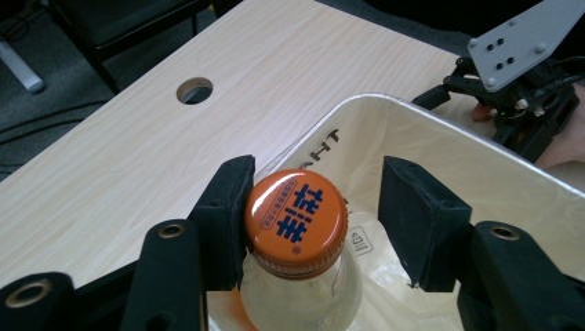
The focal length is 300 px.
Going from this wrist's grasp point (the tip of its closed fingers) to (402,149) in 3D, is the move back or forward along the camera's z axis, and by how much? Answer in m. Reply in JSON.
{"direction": "forward", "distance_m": 0.086}

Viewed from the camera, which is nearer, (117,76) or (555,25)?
(555,25)

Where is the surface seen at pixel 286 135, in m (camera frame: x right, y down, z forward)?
(-0.007, -0.035, 0.351)

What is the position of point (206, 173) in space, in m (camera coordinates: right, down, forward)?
(-0.096, 0.008, 0.332)

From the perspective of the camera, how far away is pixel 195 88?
0.402m

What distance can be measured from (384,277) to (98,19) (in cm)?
101.8

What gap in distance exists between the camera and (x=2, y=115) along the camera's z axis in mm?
1281

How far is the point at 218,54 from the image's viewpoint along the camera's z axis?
432 mm

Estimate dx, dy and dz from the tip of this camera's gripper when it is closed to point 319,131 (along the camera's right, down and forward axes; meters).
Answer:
(0.006, -0.028, 0.065)

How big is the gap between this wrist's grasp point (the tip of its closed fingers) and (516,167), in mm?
117

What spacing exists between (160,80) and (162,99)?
0.125 feet

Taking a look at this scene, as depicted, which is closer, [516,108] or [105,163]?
[516,108]

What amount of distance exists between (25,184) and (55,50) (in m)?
1.564

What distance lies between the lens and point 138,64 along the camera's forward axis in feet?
4.531

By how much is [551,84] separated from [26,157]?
1.545 m

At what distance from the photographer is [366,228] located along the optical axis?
278mm

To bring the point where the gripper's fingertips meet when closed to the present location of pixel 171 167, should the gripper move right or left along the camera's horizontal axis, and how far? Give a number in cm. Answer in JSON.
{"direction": "left", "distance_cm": 14.6}

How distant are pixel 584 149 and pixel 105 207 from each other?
0.454 metres

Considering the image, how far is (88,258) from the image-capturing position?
0.291m

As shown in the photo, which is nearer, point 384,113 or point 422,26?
point 384,113

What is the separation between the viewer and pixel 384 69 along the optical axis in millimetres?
395

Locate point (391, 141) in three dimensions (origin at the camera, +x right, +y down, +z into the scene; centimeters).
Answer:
(6.6, -1.6, 20.2)

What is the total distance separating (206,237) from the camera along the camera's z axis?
0.075 meters

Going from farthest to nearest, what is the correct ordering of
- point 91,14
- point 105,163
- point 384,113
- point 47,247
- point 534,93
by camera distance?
point 91,14, point 105,163, point 47,247, point 534,93, point 384,113

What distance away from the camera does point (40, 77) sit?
4.447 ft

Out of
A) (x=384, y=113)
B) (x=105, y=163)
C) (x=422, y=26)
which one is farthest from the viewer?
(x=422, y=26)

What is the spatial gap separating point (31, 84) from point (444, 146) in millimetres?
1709
